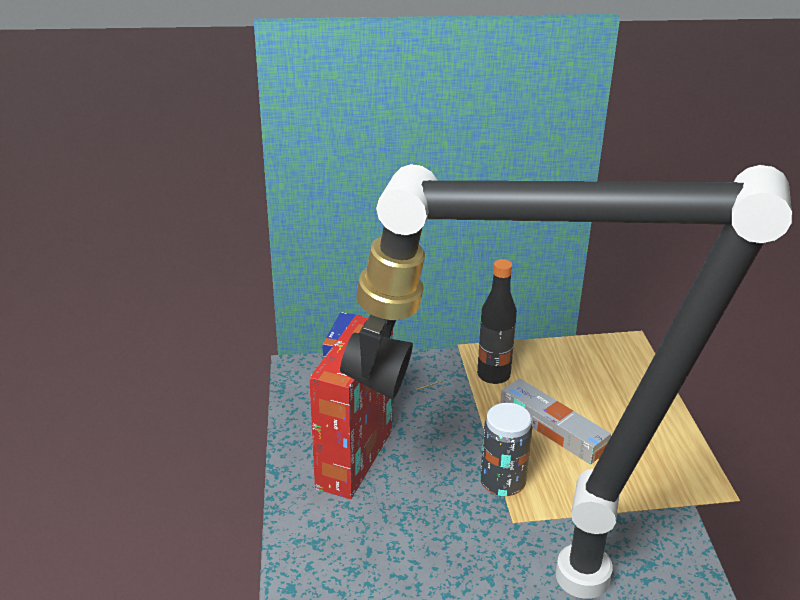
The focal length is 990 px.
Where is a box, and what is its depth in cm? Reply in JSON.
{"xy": [558, 421], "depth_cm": 160.4}
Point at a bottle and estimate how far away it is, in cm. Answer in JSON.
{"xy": [497, 328], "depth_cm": 167.5}
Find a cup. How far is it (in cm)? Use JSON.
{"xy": [381, 365], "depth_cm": 123.9}
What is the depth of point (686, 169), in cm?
435.7
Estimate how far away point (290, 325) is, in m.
2.18
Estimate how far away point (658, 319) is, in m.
3.41
